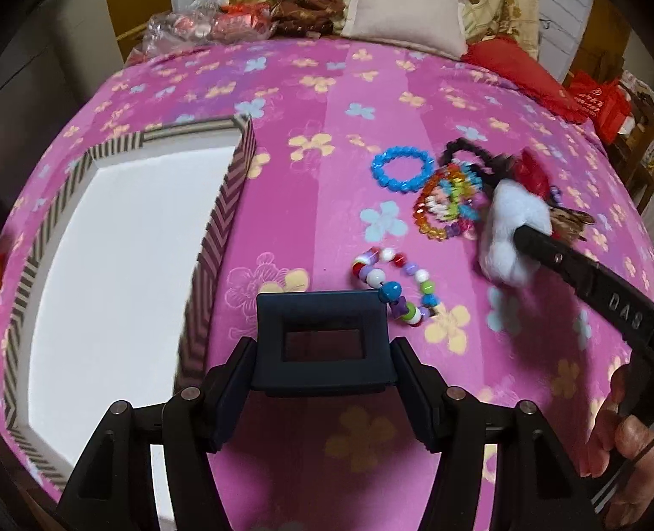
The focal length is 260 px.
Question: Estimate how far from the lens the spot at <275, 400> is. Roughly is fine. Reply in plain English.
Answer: 13cm from the camera.

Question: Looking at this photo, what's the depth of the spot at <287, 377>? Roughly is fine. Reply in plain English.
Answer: Approximately 10cm.

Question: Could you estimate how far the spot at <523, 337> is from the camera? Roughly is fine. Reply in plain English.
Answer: The camera is 15cm from the spot at <523, 337>.

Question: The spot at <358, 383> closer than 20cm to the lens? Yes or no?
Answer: Yes.

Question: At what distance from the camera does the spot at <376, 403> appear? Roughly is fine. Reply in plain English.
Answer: It's 14cm away.

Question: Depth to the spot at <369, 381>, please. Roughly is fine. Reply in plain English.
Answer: Depth: 10cm.

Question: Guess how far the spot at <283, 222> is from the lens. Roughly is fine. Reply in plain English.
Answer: Close to 19cm.

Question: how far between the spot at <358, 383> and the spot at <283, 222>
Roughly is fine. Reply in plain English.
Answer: Estimated: 13cm.

